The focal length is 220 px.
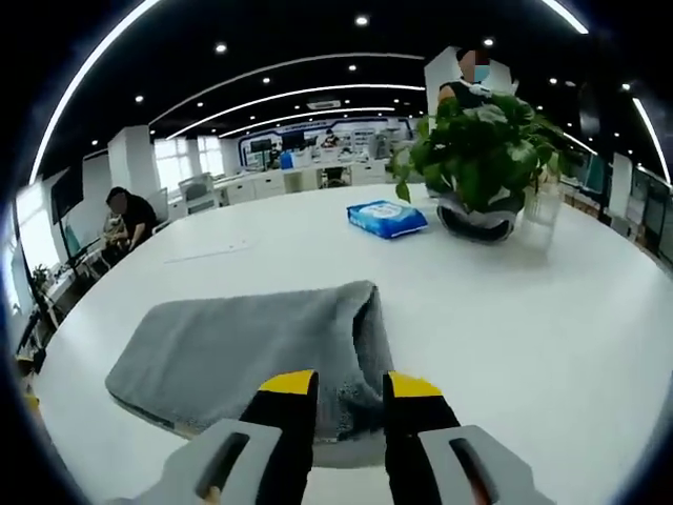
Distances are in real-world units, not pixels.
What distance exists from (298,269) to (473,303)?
262mm

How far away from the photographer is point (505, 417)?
11.4 centimetres

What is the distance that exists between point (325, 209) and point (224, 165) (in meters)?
6.528

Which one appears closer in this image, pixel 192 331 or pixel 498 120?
pixel 192 331

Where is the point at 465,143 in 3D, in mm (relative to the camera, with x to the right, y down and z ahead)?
(211, -225, 306)

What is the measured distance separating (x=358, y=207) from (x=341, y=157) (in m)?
2.907

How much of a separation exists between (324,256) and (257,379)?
0.841ft

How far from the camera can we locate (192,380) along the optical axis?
0.155 m

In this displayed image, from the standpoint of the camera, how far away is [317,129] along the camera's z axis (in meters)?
5.239

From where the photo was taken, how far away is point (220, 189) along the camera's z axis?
7.651 feet

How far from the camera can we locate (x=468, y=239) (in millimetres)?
398

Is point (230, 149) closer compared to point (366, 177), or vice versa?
point (366, 177)

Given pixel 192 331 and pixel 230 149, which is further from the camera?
pixel 230 149

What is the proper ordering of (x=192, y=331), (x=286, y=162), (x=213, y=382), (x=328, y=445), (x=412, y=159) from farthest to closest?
(x=286, y=162) > (x=412, y=159) > (x=192, y=331) > (x=213, y=382) > (x=328, y=445)

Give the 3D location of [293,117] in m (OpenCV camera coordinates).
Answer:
(-1.477, -4.296, 5.020)

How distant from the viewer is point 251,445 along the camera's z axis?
1.85 inches

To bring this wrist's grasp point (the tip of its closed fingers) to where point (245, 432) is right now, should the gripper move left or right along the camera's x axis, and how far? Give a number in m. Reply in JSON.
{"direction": "left", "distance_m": 0.044}

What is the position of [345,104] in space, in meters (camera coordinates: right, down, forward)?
(-0.034, -4.591, 4.897)

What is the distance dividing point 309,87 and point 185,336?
533.4 centimetres

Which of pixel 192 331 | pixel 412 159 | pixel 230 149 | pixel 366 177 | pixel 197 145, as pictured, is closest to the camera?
pixel 192 331

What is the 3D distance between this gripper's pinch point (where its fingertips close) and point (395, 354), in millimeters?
79

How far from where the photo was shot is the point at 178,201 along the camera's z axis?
6.780 ft

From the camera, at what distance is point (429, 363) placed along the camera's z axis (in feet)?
0.589

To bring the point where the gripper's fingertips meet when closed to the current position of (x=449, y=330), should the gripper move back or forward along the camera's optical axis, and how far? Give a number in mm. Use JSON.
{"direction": "forward", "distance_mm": 81}

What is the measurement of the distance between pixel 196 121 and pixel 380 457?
616.6cm

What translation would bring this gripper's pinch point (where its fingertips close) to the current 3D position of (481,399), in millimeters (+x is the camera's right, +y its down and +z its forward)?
(100, 51, 8)

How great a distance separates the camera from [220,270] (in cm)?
37.7
